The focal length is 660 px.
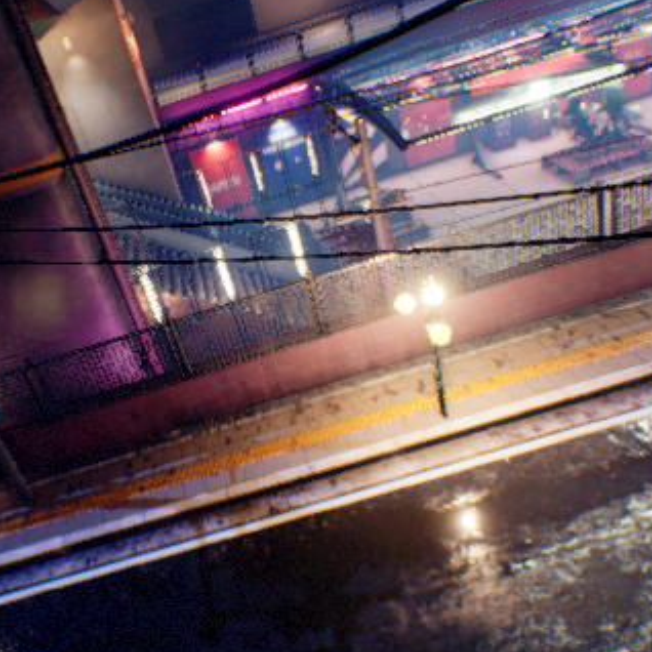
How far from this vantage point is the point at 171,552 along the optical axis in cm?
991

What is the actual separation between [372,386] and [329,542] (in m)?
3.21

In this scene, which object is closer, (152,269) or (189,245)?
(152,269)

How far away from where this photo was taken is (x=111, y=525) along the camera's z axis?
33.7 ft

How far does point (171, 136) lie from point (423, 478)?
25776 mm

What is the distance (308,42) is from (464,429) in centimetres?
3556

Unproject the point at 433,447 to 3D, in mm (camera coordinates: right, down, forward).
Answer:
(1568, 1885, 10819)

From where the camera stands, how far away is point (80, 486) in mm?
11131

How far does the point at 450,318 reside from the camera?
1217cm

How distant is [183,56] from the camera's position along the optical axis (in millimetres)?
50059

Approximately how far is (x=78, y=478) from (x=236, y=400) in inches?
125

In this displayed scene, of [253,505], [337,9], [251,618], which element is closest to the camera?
[251,618]

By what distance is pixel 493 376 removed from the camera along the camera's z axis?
38.4 ft

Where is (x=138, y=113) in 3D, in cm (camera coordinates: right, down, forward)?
(-805, -903, 2653)

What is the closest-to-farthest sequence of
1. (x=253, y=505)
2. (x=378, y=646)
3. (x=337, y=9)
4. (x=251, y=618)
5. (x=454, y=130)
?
(x=378, y=646) → (x=251, y=618) → (x=253, y=505) → (x=454, y=130) → (x=337, y=9)

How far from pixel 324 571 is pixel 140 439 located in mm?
4429

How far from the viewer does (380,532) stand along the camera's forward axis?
31.7ft

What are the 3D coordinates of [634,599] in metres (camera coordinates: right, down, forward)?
(3.40, 3.11, 8.39)

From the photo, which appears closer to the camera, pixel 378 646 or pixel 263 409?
pixel 378 646

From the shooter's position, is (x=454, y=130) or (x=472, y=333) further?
(x=454, y=130)

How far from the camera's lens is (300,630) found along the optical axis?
8.59m

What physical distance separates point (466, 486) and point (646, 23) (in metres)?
20.6

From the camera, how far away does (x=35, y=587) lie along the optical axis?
9745 mm
